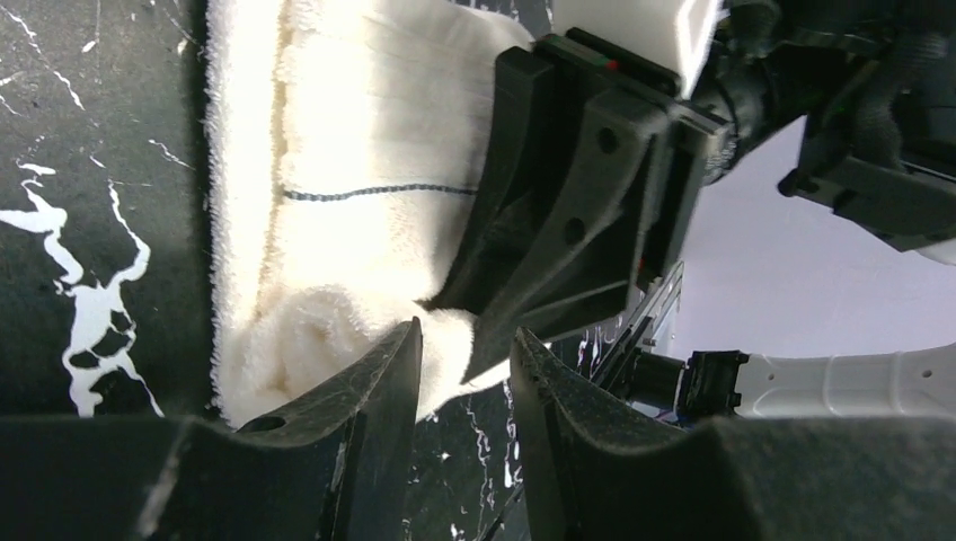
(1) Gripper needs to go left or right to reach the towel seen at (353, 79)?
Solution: left
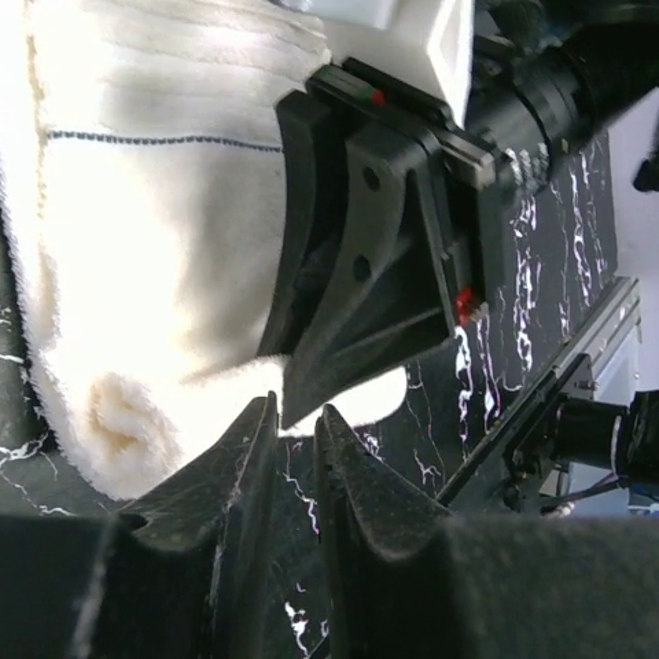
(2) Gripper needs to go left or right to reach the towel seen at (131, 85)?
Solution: left
